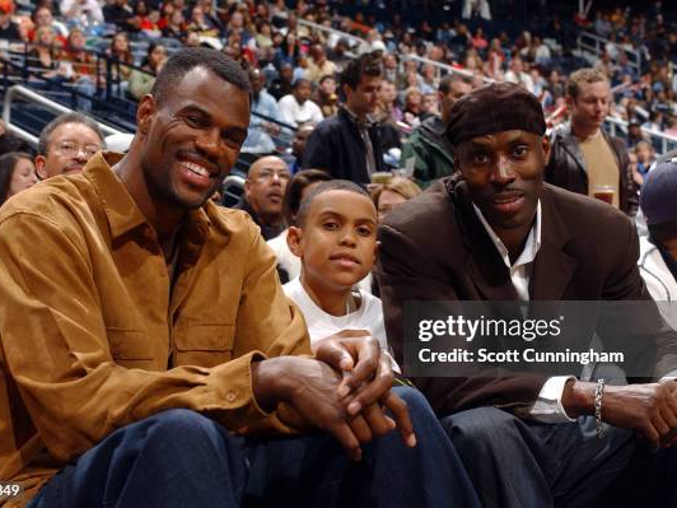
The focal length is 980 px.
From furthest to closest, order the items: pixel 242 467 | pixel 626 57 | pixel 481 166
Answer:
pixel 626 57
pixel 481 166
pixel 242 467

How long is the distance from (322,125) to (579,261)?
292 centimetres

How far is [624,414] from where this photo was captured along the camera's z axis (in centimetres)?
231

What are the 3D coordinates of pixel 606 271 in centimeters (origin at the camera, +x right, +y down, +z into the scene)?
(74, 5, 272)

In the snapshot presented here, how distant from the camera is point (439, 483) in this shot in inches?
76.0

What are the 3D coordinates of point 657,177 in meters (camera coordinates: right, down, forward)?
(1.03, -0.25, 3.16)

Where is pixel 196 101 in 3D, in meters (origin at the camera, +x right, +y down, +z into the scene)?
(-0.31, -0.33, 2.13)

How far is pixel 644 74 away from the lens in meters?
19.7

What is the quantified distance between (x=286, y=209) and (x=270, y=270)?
2384 millimetres

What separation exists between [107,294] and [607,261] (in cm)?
143

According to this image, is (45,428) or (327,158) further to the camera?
(327,158)

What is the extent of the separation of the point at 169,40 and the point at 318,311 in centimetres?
933

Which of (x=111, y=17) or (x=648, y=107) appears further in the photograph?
(x=648, y=107)

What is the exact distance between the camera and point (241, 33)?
13.0 metres

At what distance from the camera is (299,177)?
4.69 meters

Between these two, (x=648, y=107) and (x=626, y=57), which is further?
(x=626, y=57)

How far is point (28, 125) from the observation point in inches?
337

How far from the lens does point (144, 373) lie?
1811 mm

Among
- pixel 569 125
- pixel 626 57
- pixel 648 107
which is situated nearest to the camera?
pixel 569 125

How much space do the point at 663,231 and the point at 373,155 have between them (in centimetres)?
258

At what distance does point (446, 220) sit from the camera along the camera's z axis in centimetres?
268

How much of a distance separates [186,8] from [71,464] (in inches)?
477

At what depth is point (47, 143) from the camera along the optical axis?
410cm
